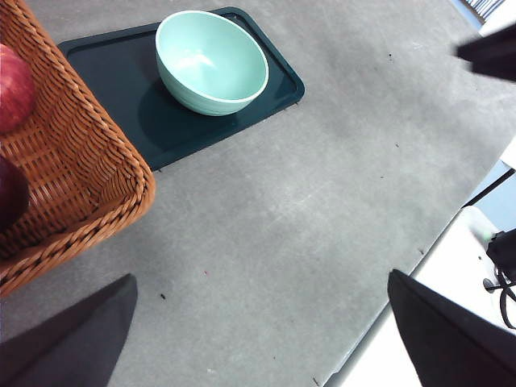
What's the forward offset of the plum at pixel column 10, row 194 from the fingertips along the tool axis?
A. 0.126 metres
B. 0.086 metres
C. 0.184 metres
A.
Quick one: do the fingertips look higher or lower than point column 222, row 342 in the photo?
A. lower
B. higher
B.
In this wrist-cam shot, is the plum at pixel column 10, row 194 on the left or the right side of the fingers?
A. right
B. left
B.
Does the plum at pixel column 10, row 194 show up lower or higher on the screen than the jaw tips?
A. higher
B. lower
A.
